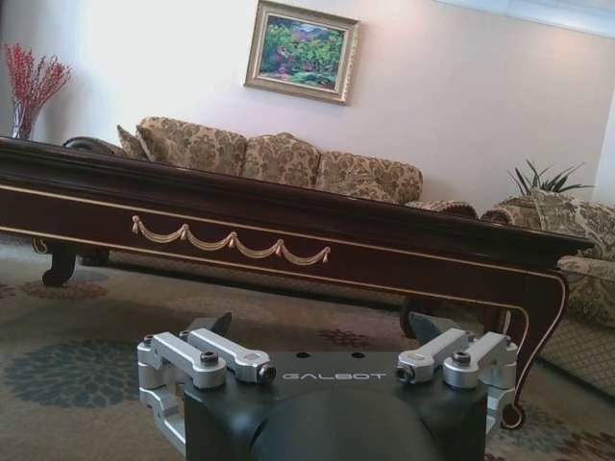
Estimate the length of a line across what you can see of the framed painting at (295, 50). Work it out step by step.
Physical span ≈ 77.5 cm
Edges: (251, 42), (351, 61)
Apparent span = √((351 − 251)² + (61 − 42)²) = 102 px
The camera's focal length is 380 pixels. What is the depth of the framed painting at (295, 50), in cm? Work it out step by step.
Distance = focal length × physical span ÷ apparent span = 380 × 77.5 ÷ 102 = 288.7 cm
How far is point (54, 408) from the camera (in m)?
0.724
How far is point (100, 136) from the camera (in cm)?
277.8
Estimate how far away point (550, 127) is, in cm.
303.3
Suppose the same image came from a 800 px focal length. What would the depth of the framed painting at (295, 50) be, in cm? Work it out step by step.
Distance = focal length × physical span ÷ apparent span = 800 × 77.5 ÷ 102 = 607.8 cm
